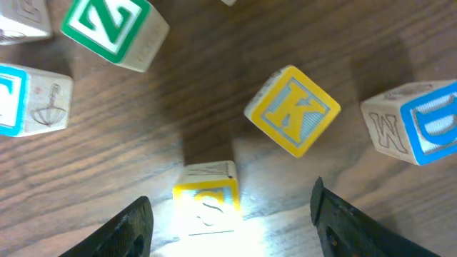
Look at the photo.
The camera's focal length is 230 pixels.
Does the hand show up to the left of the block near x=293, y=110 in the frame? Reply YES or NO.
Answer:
YES.
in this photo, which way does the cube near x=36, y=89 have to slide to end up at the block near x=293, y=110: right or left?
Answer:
right
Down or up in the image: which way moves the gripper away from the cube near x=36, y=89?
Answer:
down
